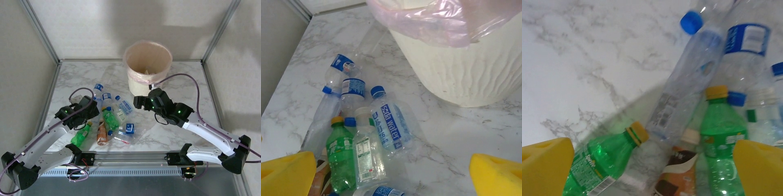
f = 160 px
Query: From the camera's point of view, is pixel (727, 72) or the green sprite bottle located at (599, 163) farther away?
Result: pixel (727, 72)
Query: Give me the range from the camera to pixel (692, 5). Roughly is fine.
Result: 27cm
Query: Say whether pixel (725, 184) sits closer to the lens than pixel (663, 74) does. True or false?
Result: true
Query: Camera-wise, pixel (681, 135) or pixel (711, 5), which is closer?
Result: pixel (681, 135)
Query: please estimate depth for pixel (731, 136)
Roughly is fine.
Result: 20cm
